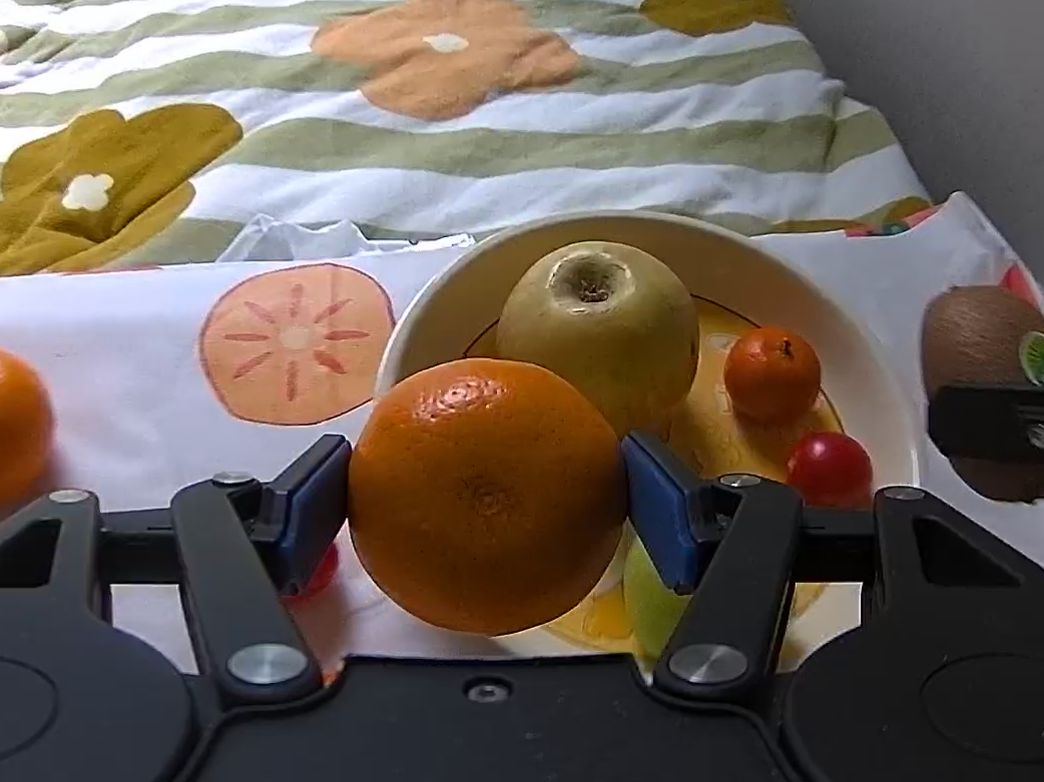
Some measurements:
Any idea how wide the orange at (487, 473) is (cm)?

5.0 cm, roughly.

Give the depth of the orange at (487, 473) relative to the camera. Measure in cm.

It's 12.2 cm away.

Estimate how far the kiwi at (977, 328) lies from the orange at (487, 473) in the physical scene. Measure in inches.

It's about 5.2 in.

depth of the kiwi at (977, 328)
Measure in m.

It's roughly 0.160 m from the lens.

